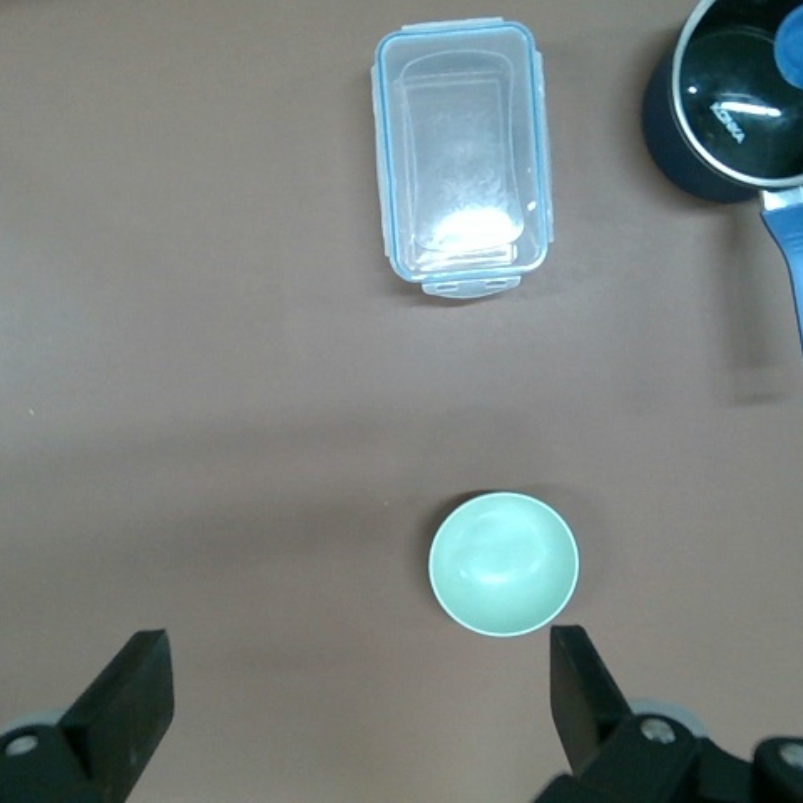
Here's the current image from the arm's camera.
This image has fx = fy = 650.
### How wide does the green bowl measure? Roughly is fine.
Around 0.14 m

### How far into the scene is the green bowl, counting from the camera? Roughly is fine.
Around 0.63 m

